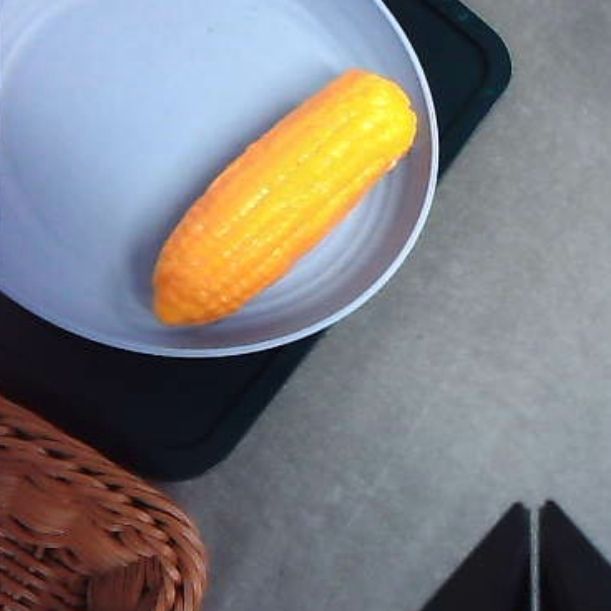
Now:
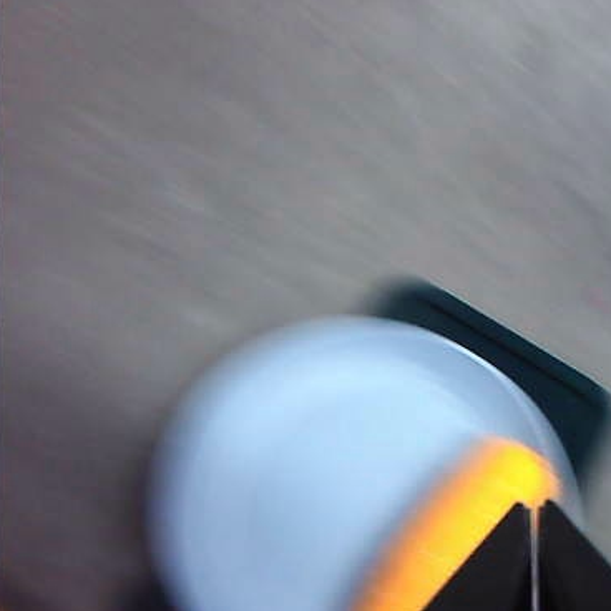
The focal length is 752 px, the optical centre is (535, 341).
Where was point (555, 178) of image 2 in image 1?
out of view
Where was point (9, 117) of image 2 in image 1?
out of view
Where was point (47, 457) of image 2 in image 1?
out of view
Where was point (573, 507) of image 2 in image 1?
[453, 173]
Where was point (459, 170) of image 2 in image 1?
out of view
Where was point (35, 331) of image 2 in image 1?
out of view
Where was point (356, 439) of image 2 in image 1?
[188, 54]
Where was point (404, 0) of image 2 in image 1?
out of view
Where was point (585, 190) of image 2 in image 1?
out of view
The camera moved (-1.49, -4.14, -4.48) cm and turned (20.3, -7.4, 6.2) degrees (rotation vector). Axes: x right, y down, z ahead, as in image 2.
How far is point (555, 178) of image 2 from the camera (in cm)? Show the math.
Same point in image 1: out of view, so can't triangulate
Depth by eye ≈ 58.2 cm
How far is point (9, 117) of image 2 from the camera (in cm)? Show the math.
Same point in image 1: out of view, so can't triangulate
Depth by eye ≈ 51.0 cm
